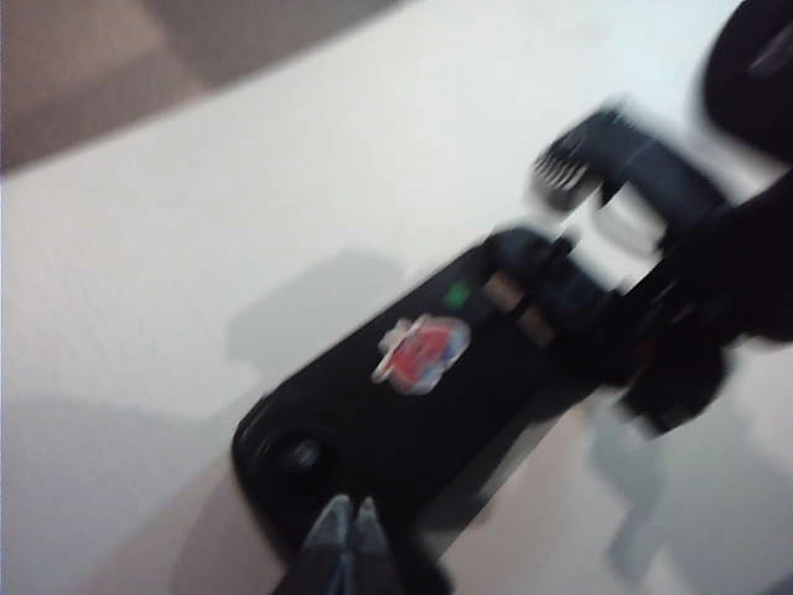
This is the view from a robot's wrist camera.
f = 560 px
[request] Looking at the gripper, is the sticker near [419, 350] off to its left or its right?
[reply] right
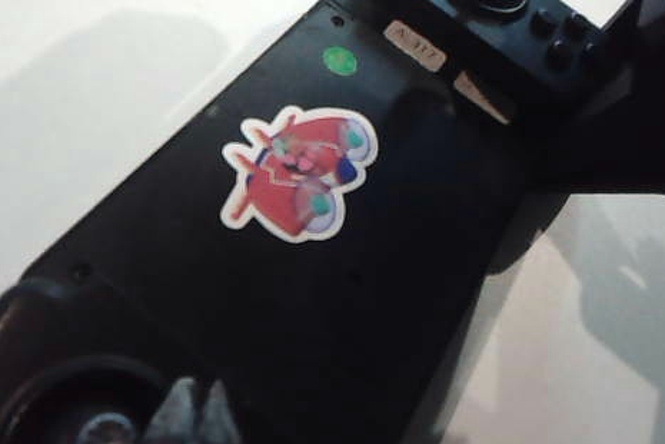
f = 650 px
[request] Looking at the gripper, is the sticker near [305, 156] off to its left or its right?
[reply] right
